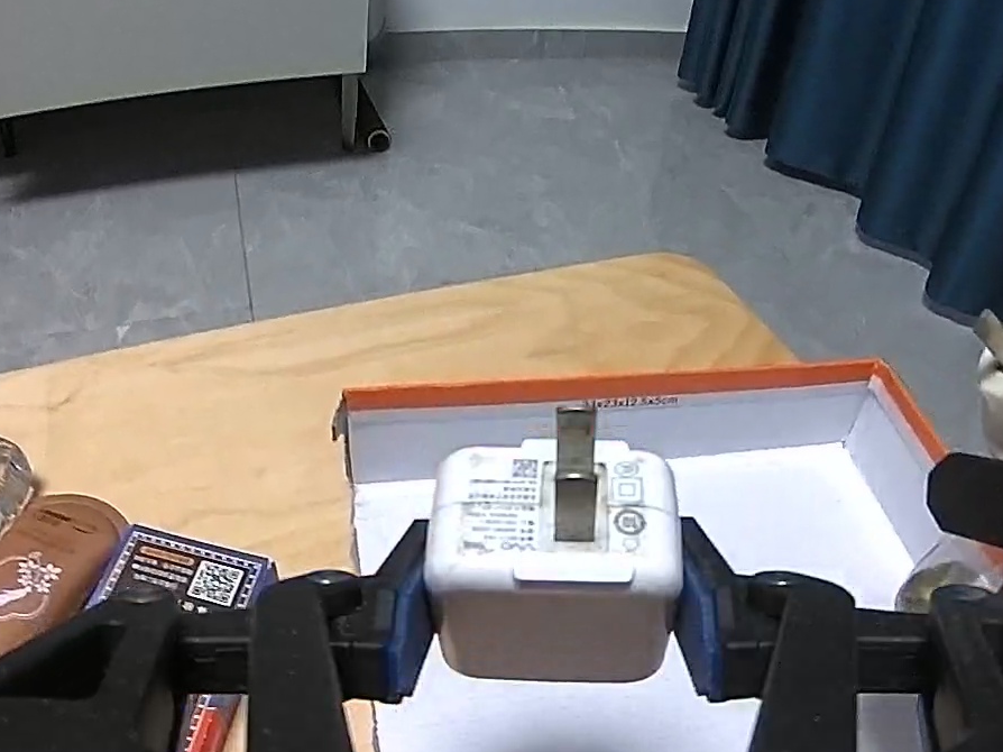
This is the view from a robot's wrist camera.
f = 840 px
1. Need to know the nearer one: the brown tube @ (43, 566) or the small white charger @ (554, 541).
Looks like the small white charger.
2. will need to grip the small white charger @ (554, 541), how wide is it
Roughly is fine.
My estimate is 4 centimeters.
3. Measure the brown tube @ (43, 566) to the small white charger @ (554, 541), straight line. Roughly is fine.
approx 22 centimeters
